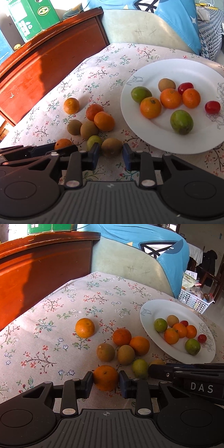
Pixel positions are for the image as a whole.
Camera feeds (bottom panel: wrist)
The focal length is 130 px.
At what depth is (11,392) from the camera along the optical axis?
126 mm

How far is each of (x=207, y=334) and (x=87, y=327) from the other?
292 mm

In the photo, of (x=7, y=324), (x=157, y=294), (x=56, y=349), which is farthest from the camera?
(x=157, y=294)

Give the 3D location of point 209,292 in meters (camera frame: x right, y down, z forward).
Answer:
(1.917, -0.880, 1.880)

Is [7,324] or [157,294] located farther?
[157,294]

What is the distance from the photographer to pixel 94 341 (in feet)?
0.720

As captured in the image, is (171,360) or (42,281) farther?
(42,281)

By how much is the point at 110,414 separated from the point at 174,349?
0.653 feet

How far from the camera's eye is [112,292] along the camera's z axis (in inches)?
13.50

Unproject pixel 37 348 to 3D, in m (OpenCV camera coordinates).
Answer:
(-0.124, 0.019, 0.188)

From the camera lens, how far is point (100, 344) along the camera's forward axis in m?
0.190

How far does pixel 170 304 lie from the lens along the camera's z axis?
0.325 meters

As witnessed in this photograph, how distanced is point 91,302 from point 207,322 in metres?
0.357

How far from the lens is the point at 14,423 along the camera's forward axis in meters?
0.037

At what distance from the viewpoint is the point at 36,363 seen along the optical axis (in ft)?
0.554

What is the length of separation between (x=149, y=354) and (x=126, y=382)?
0.114 m

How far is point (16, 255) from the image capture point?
0.539 ft
